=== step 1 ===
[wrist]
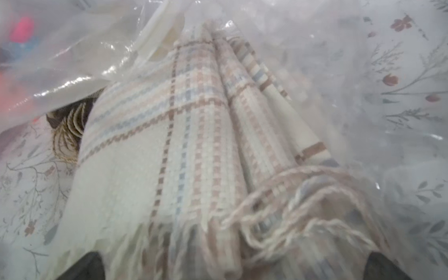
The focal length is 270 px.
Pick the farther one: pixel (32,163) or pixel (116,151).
pixel (32,163)

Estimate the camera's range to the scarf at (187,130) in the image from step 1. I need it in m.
0.177

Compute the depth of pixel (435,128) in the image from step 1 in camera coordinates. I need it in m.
0.169

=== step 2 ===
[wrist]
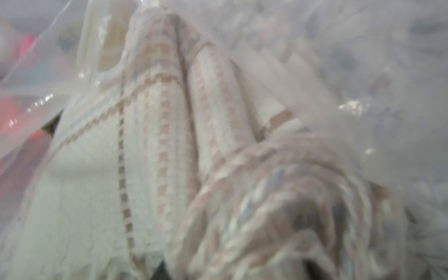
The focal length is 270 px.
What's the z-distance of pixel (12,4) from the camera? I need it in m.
0.550

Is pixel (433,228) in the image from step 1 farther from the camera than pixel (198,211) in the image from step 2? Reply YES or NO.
YES

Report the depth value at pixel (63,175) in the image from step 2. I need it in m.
0.161

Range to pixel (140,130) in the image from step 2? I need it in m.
0.130

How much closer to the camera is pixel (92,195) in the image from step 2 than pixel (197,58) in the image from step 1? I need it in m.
0.088

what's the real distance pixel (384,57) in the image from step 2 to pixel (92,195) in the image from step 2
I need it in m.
0.160

